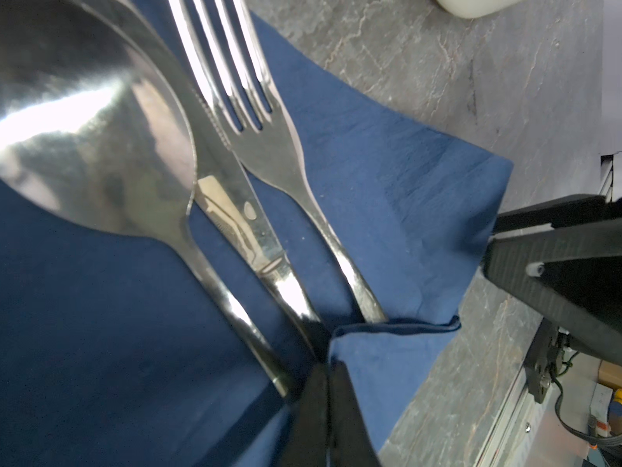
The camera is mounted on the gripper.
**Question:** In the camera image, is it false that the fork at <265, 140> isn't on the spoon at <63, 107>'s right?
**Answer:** yes

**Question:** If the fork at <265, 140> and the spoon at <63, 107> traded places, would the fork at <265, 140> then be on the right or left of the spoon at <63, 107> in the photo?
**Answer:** left

